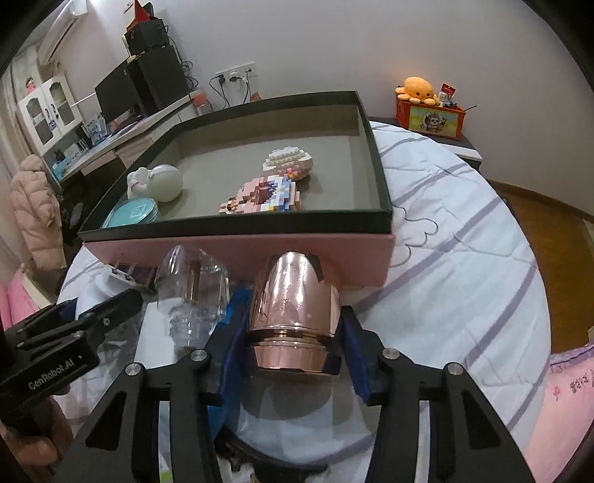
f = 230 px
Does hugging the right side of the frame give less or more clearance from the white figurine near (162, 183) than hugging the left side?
more
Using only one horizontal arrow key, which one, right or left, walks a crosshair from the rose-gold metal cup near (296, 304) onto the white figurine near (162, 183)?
left
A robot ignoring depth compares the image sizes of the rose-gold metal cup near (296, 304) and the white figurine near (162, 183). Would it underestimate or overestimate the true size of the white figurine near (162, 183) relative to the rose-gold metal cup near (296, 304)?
underestimate
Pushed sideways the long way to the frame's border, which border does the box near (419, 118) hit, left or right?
left
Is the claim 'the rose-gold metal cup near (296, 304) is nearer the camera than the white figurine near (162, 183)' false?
no
